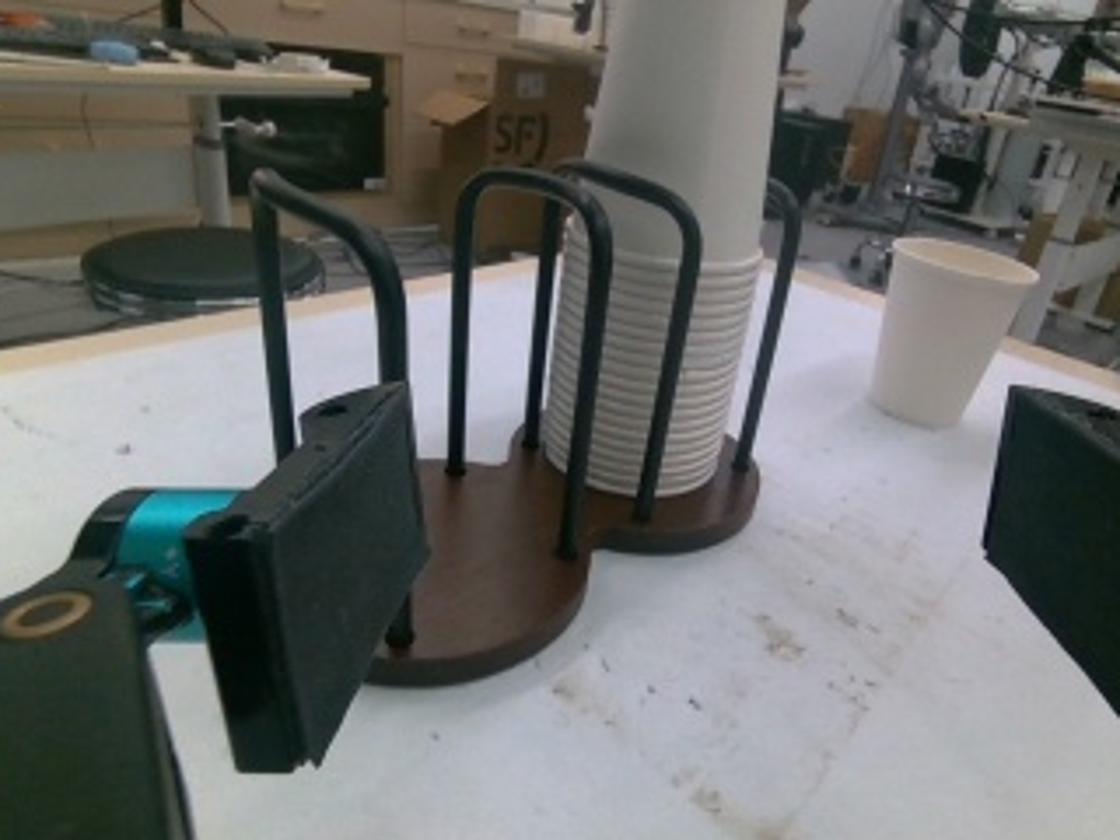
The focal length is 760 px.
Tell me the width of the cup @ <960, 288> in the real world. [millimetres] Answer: 59 millimetres.
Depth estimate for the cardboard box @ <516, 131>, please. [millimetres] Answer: 2614 millimetres.
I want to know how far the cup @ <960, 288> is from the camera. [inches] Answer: 15.2 inches.
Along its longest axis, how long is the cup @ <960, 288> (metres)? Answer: 0.108 metres.
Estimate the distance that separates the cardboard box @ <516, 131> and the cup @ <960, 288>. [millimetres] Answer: 2484 millimetres.
